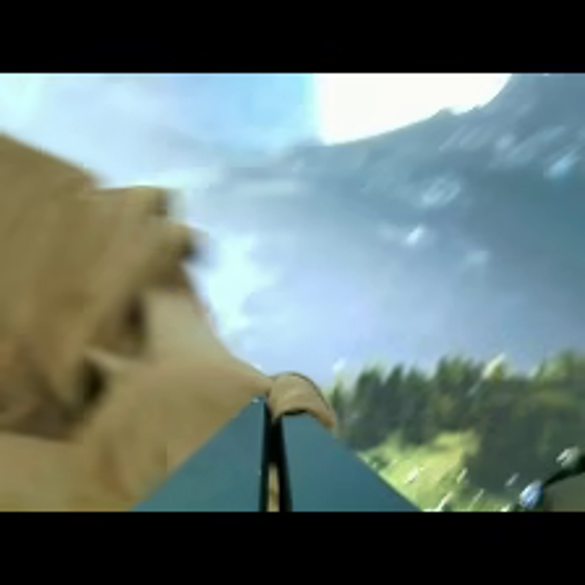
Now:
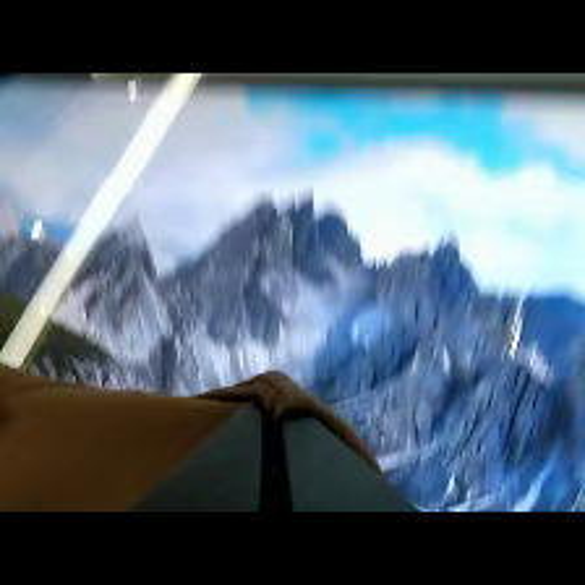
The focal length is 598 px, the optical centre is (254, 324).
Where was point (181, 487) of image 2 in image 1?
on the gripper
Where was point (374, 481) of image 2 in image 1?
on the gripper
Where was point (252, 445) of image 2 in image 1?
on the gripper
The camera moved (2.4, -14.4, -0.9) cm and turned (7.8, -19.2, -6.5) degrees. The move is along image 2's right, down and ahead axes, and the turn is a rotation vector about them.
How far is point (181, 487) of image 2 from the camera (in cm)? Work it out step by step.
Match in image 1: it moves with the camera, so can't triangulate
Depth ≈ 10.9 cm
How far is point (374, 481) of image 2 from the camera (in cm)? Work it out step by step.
Match in image 1: it moves with the camera, so can't triangulate
Depth ≈ 11.3 cm
